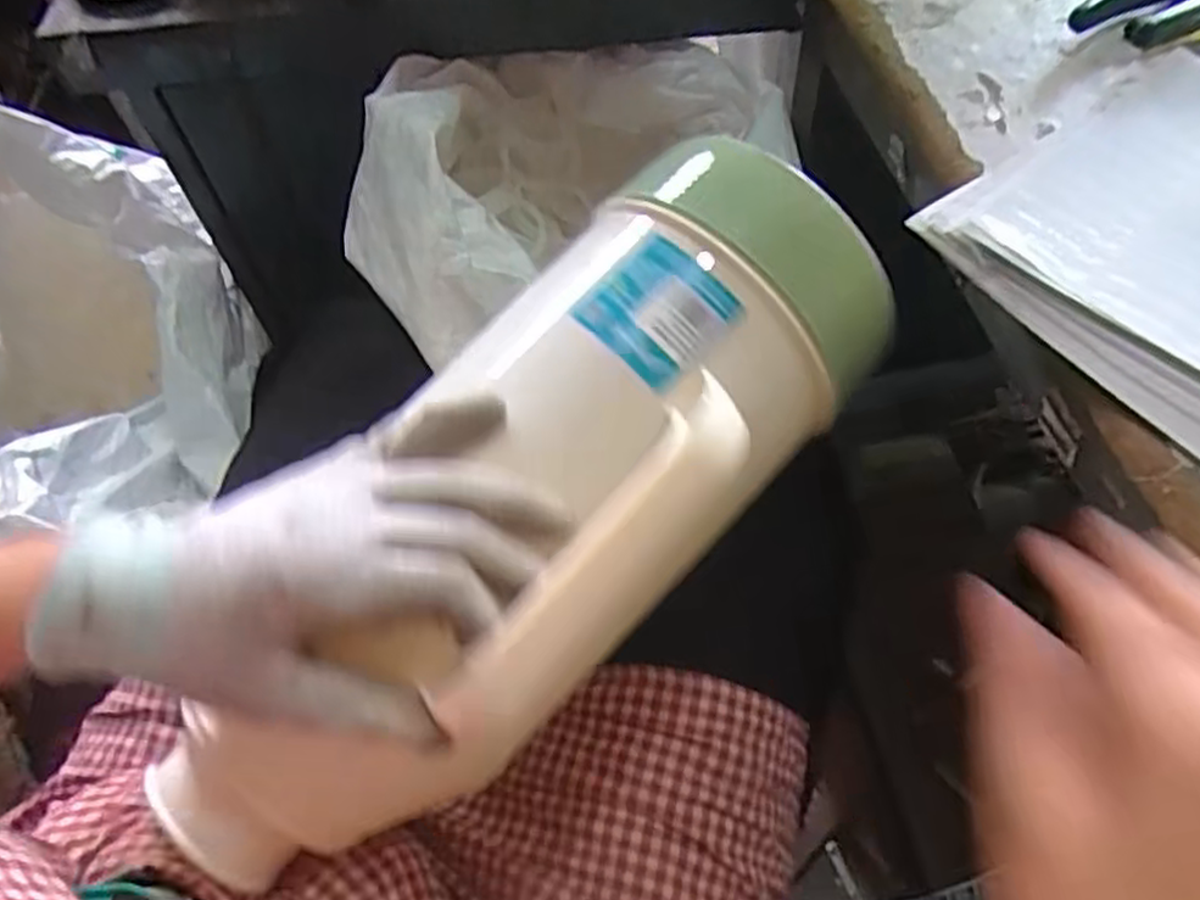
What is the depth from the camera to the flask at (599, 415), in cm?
40.6
